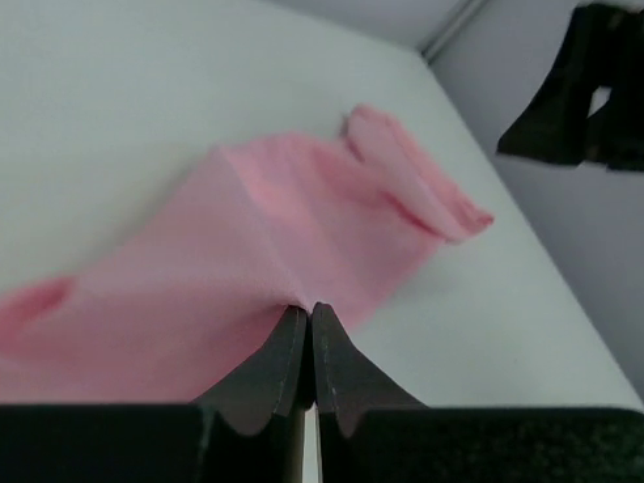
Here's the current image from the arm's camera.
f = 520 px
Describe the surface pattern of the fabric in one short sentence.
The fabric is plain, with soft folds and no visible print.
Depth-wise, which is further back, pixel x=351, y=344 or the point at pixel x=221, y=259? Use a full sentence.
Of pixel x=351, y=344 and the point at pixel x=221, y=259, the more distant from the viewpoint is the point at pixel x=221, y=259.
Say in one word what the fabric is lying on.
Table
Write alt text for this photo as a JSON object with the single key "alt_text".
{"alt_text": "A black robotic gripper over a piece of pink fabric lying on a pale surface."}
